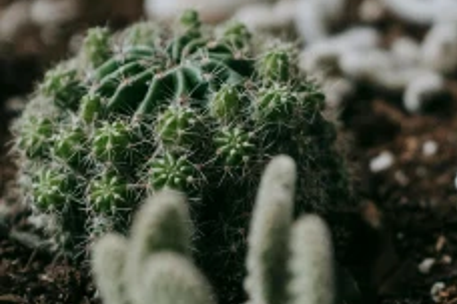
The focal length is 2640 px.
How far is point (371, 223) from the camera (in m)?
0.502
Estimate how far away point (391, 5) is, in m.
0.577
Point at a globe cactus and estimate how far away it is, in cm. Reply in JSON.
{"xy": [173, 133], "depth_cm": 46.1}
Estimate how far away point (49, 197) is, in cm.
47.1
